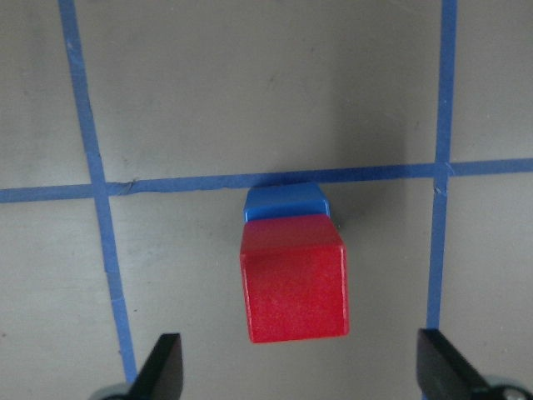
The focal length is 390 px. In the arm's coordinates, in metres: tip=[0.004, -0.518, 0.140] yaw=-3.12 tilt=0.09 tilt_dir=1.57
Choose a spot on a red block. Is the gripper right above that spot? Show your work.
Red block: pixel (293, 256)
Where the gripper would land: (293, 313)
Error right in the image ≈ 0.000 m
Error up in the image ≈ 0.029 m
Image right, in the arm's axes = (cos(yaw), sin(yaw)) = (cos(-3.12), sin(-3.12)) = (-1.000, -0.022)
Image up, in the arm's axes = (-sin(yaw), cos(yaw)) = (0.022, -1.000)
Move = error right × image right + error up × image up = 0.000 × (-1.000, -0.022) + 0.029 × (0.022, -1.000) = (0.001, -0.029) m
Target = tip + move = (0.004, -0.518) + (0.001, -0.029) = (0.005, -0.547) m
Length of the move = √(0.001² + (-0.029)²) = 0.029 m
Lined up (within 0.02 m)? 0.029 ≥ 0.02, so no
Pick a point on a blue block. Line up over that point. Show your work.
Blue block: pixel (301, 199)
Where the gripper would land: (293, 313)
Error right in the image ≈ 0.008 m
Error up in the image ≈ 0.046 m
Image right, in the arm's axes = (cos(yaw), sin(yaw)) = (cos(-3.12), sin(-3.12)) = (-1.000, -0.022)
Image up, in the arm's axes = (-sin(yaw), cos(yaw)) = (0.022, -1.000)
Move = error right × image right + error up × image up = 0.008 × (-1.000, -0.022) + 0.046 × (0.022, -1.000) = (-0.007, -0.046) m
Target = tip + move = (0.004, -0.518) + (-0.007, -0.046) = (-0.003, -0.564) m
Length of the move = √((-0.007)² + (-0.046)²) = 0.047 m
Lined up before the move (within 0.02 m)? 0.047 ≥ 0.02, so no
